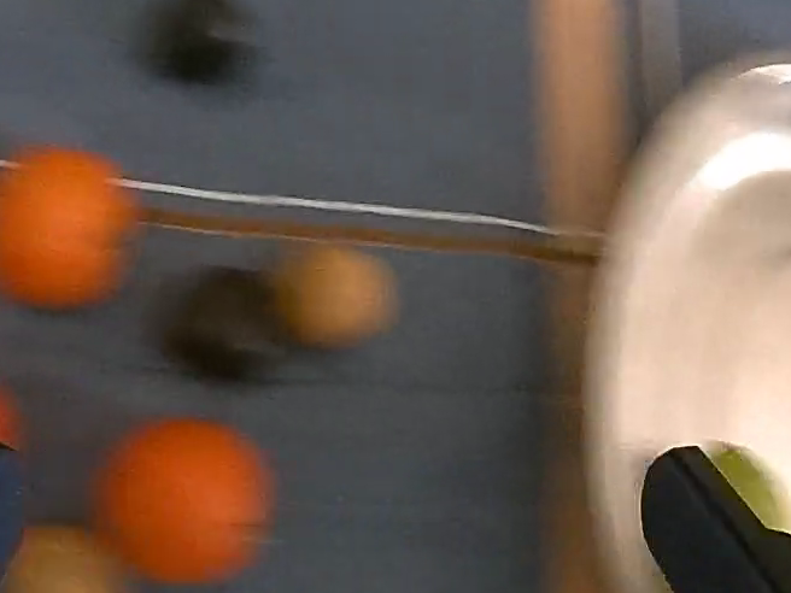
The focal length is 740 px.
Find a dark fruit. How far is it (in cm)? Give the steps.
Position in the image: (198, 24)
Edge pixels: (148, 33), (255, 33)
Apparent size = 255 − 148 = 107 px
Physical size ≈ 2.7 cm
Distance from the camera = focal length × physical size ÷ apparent size = 740 × 2.7 ÷ 107 = 18.7 cm
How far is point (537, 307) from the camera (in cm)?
19.0
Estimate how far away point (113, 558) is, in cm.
14.3
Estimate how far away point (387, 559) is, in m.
0.164
